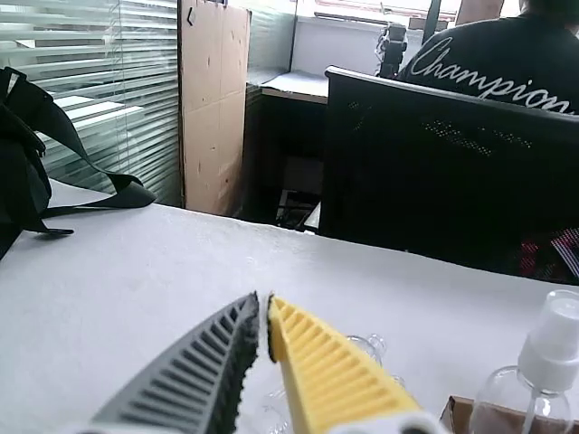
Operator: depth from camera for the spot at pixel (431, 356)
In meters, please.
Robot: 0.298 meters.
Operator: need distance the spot at pixel (476, 369) to the spot at pixel (460, 357)
In meters, please.
Robot: 0.012 meters.
Operator: depth from camera for the spot at pixel (418, 390)
In meters, please.
Robot: 0.273 meters.
Operator: The spot at pixel (476, 369) is how far from the camera (meters)?
Robot: 0.295 meters.
Operator: Tell me how far into the scene the spot at pixel (460, 357) sits, measured from the camera. In meters, please.
Robot: 0.301 meters.
Operator: What's the z-distance of the spot at pixel (440, 325) from the camera (meters)?
Robot: 0.324 meters.
Operator: What's the camera depth reading for the spot at pixel (164, 339) (meters)?
Robot: 0.270 meters.
